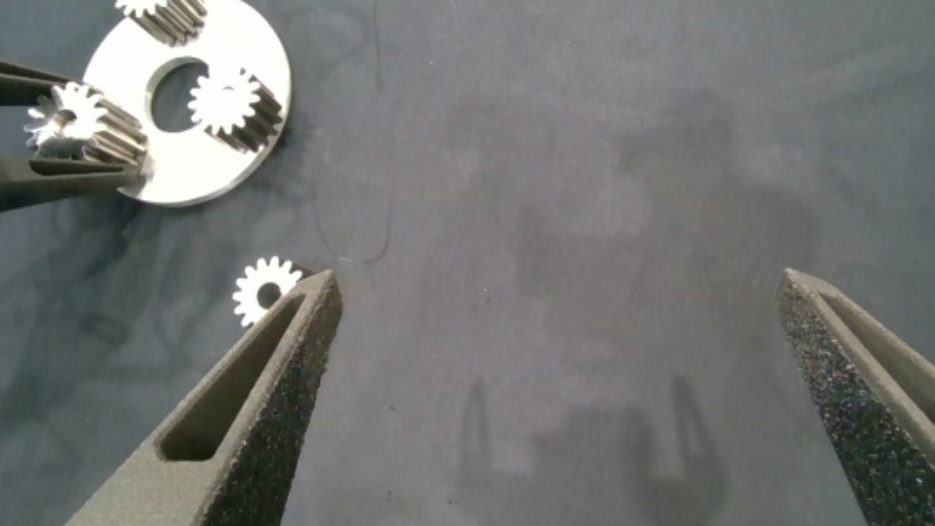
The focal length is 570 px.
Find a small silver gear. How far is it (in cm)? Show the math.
Position in the image: (82, 129)
Endpoints: (84, 159), (90, 88)
Size in the image = sqrt((90 - 84)^2 + (159 - 88)^2) = 71 px
Actual size: about 4.1 cm
Distance = focal length * actual size / size in the image = 570 * 4.1 / 71 = 32.9 cm
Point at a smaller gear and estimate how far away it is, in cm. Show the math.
Position in the image: (272, 277)
Endpoints: (235, 311), (286, 262)
Size in the image = sqrt((286 - 235)^2 + (311 - 262)^2) = 71 px
Actual size: about 3.8 cm
Distance = focal length * actual size / size in the image = 570 * 3.8 / 71 = 30.5 cm
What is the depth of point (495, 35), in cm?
33.0
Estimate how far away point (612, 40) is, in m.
0.32
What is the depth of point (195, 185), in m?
0.34
